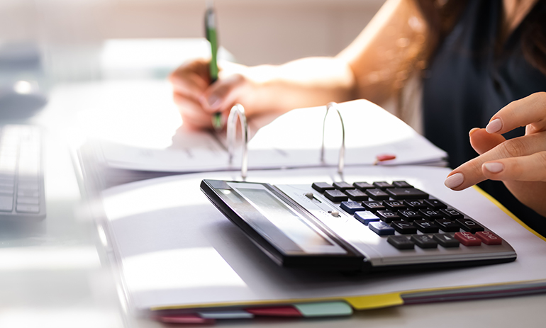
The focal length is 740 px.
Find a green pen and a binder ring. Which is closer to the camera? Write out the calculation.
Green pen: pixel (213, 54), depth ≈ 77.1 cm
Binder ring: pixel (232, 136), depth ≈ 61.0 cm
Depths: 61.0 < 77.1
Answer: binder ring
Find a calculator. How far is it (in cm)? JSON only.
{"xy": [356, 224], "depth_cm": 44.2}
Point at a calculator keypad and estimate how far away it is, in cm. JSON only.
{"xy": [406, 215], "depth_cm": 45.0}
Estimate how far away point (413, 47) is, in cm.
95.0
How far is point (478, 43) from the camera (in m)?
0.805
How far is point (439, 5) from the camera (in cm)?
90.0
